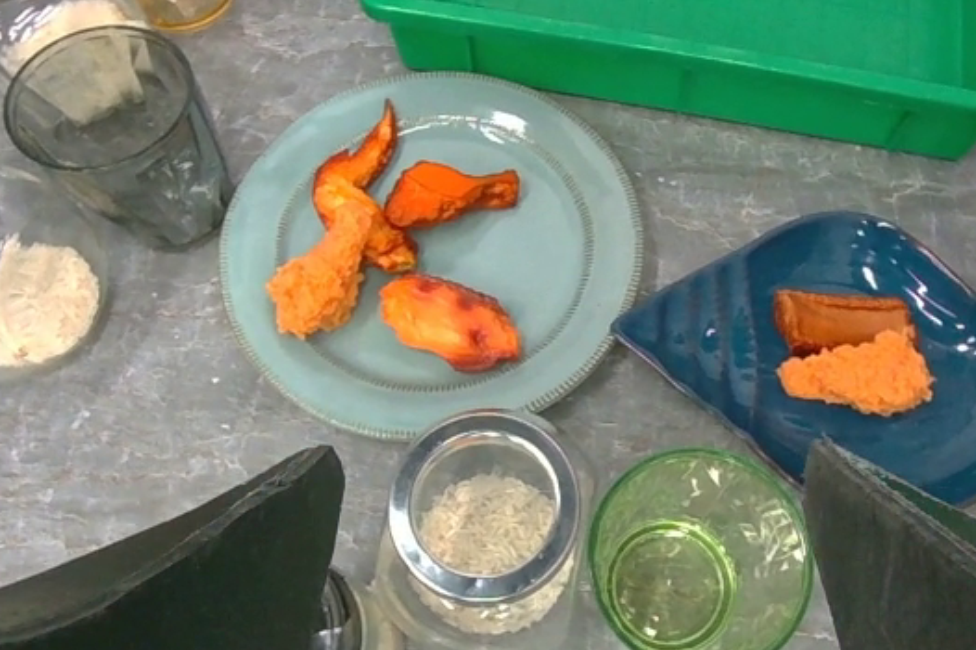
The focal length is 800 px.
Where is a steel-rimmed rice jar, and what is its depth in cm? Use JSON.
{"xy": [490, 493], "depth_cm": 28.7}
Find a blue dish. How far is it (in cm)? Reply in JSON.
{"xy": [954, 446], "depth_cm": 38.5}
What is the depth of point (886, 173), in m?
0.471
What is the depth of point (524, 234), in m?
0.436
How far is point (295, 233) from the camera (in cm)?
42.7
